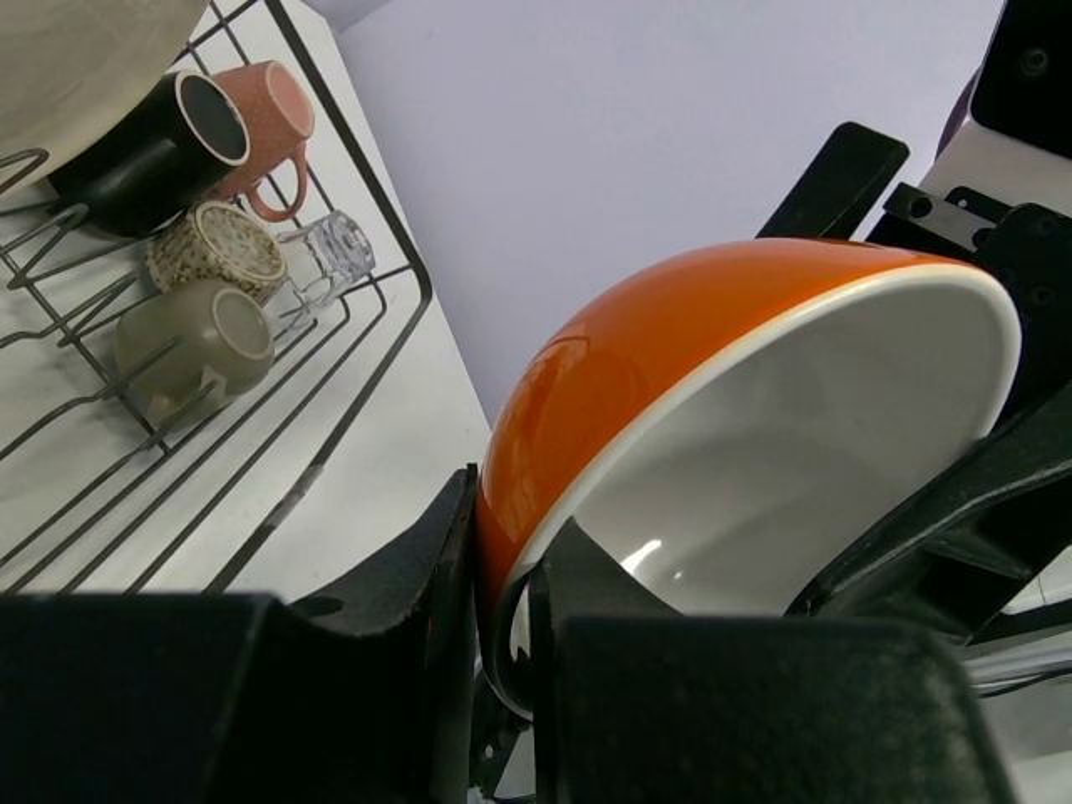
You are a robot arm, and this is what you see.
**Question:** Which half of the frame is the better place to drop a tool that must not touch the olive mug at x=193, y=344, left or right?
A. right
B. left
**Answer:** A

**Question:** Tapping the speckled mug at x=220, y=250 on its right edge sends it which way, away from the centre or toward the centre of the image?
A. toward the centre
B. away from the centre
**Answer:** B

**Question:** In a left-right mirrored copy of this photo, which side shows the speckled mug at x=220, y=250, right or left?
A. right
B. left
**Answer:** A

